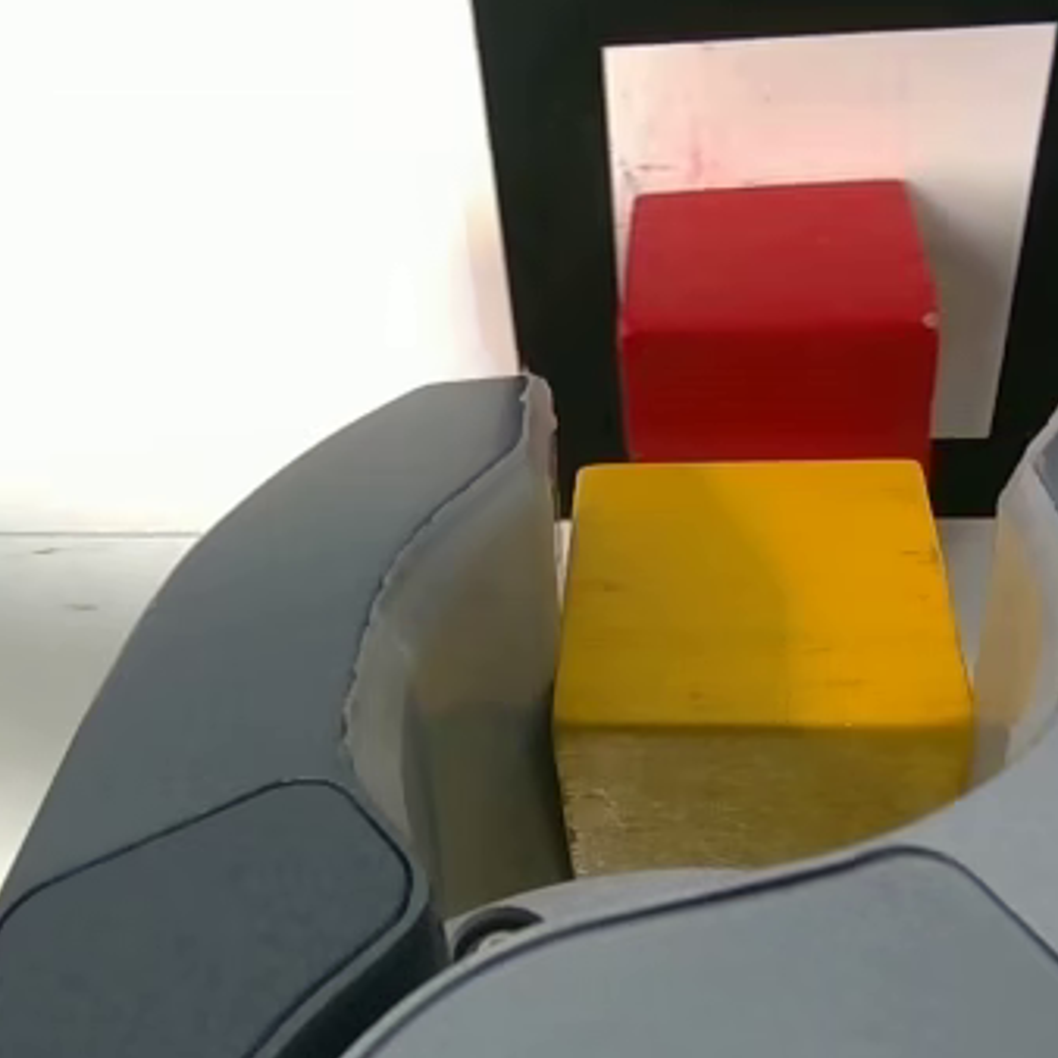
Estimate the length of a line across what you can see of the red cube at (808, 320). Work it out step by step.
True size ~ 3.9 cm
Endpoints: (621, 320), (940, 320)
Size in the image = 940 - 621 = 319 px
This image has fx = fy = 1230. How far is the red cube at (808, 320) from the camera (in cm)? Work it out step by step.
Depth = focal length * true size / size in the image = 1230 * 3.9 / 319 = 15.0 cm
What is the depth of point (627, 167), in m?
0.18
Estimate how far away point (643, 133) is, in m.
0.18
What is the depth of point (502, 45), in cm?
17.2
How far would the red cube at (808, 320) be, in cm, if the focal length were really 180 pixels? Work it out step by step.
Depth = focal length * true size / size in the image = 180 * 3.9 / 319 = 2.2 cm
